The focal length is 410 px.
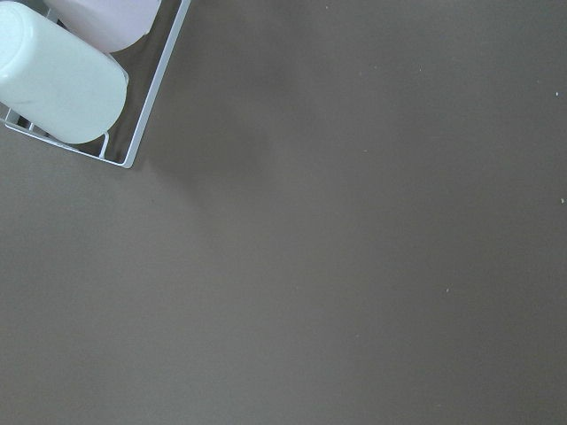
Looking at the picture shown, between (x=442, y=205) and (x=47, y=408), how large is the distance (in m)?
0.410

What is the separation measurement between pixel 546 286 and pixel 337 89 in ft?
0.835

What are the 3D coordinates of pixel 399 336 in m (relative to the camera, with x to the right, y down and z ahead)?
(0.101, 0.107, 0.363)

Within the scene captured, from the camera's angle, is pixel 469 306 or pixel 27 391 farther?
pixel 27 391

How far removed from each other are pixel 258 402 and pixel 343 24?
360mm

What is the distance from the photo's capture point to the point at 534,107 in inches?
14.64

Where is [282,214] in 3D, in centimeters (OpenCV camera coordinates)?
(-0.2, 0.0, 38.2)

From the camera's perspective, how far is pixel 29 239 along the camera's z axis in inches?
15.75

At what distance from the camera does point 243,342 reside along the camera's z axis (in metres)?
0.374

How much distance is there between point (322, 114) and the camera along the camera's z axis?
0.387m

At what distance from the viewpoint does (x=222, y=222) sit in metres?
0.386

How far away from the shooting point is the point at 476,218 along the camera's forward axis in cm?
36.7

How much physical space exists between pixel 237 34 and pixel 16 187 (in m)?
0.265

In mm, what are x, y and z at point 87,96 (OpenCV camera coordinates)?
(-139, -83, 291)

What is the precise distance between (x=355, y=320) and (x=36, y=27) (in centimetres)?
32.2

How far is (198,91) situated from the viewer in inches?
15.74

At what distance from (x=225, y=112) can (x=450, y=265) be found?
25.0 centimetres

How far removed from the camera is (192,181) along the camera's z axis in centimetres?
39.2

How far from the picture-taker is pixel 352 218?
1.234 ft

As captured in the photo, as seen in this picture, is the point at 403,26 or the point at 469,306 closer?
the point at 469,306
